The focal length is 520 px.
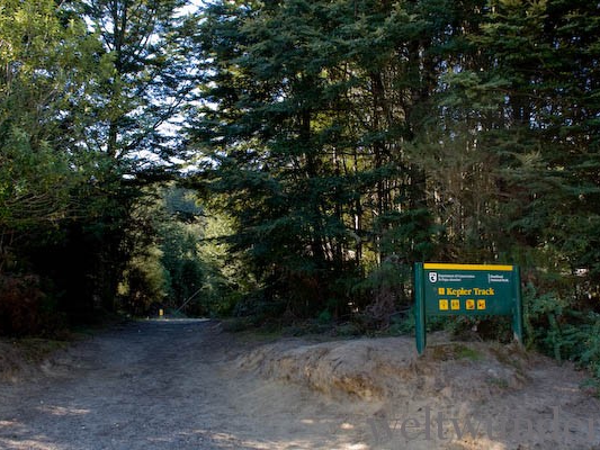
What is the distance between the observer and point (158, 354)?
12182 mm

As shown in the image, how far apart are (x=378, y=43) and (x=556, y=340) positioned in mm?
6108

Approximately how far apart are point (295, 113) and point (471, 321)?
6.81 meters

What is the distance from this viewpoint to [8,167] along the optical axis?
8.56 m

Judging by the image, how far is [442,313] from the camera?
23.5 feet

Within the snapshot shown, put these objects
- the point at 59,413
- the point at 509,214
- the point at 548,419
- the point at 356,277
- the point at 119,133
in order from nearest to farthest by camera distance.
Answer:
the point at 548,419, the point at 59,413, the point at 509,214, the point at 356,277, the point at 119,133

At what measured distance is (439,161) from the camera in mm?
9231

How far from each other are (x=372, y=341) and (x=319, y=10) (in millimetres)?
7078

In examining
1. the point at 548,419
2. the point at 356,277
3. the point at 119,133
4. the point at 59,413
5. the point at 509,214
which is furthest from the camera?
the point at 119,133

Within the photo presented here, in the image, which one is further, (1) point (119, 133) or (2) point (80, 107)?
(1) point (119, 133)

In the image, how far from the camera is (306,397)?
786 cm

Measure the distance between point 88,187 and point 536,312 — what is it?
27.7 feet

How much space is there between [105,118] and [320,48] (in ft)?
15.4

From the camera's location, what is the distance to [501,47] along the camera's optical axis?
8713 millimetres

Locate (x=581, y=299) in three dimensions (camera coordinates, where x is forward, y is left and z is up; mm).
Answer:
(8460, -4691, -1248)

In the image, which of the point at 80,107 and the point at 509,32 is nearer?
the point at 509,32

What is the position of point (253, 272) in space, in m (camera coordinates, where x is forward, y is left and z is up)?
(14.26, 1.27, -1.32)

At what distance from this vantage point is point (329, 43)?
394 inches

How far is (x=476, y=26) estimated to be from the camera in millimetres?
10753

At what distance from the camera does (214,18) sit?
559 inches

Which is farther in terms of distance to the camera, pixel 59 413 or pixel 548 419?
pixel 59 413

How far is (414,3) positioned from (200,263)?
109ft

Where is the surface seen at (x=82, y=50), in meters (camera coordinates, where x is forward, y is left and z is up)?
(9.65, 4.02, 3.24)
